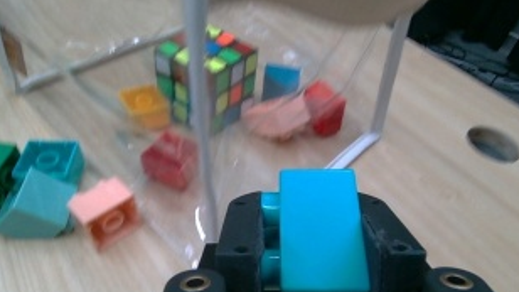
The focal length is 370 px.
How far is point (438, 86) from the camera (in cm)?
39.3
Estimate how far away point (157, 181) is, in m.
0.26
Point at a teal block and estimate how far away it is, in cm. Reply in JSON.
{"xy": [32, 216], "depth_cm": 20.5}
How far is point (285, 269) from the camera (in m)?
0.08
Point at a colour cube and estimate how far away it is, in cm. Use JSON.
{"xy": [231, 54], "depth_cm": 27.2}
